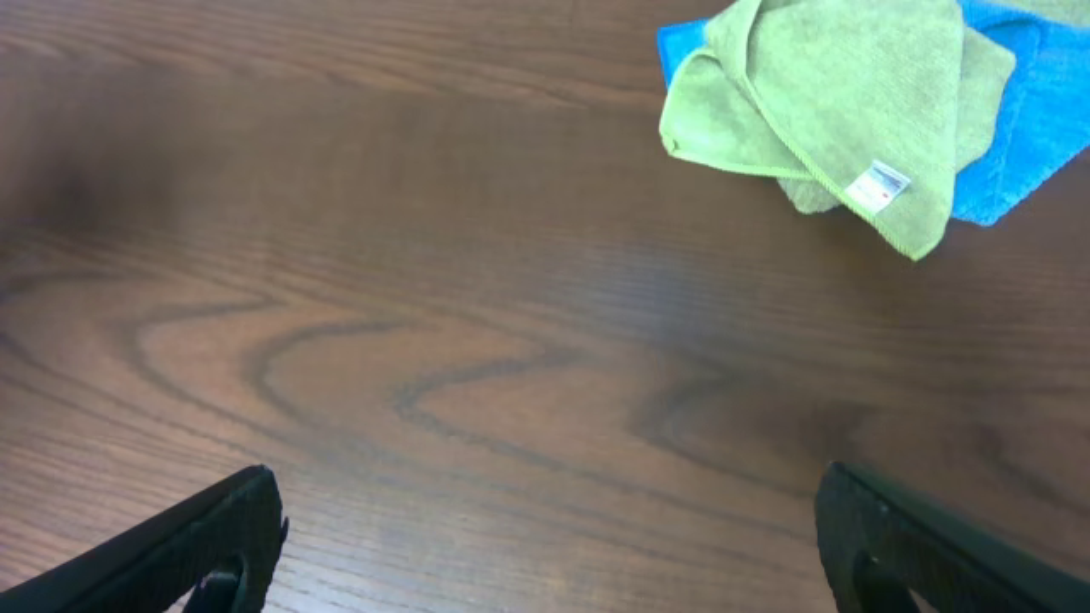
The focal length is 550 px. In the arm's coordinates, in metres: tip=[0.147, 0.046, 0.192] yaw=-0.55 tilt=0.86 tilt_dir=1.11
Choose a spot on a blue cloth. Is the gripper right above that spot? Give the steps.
Blue cloth: pixel (1022, 138)
Going straight down, the gripper lands at: (581, 541)
Gap right in the image ≈ 0.262 m
Gap up in the image ≈ 0.214 m
Image right, in the arm's axes = (cos(yaw), sin(yaw)) = (cos(-0.55), sin(-0.55)) = (0.853, -0.523)
Image up, in the arm's axes = (-sin(yaw), cos(yaw)) = (0.523, 0.853)
Move = gap right × image right + gap up × image up = 0.262 × (0.853, -0.523) + 0.214 × (0.523, 0.853) = (0.335, 0.046) m
Target = tip + move = (0.147, 0.046) + (0.335, 0.046) = (0.482, 0.092) m
Distance to move = √(0.335² + 0.046²) = 0.338 m
Lined up (within 0.02 m)? 0.338 ≥ 0.02, so no
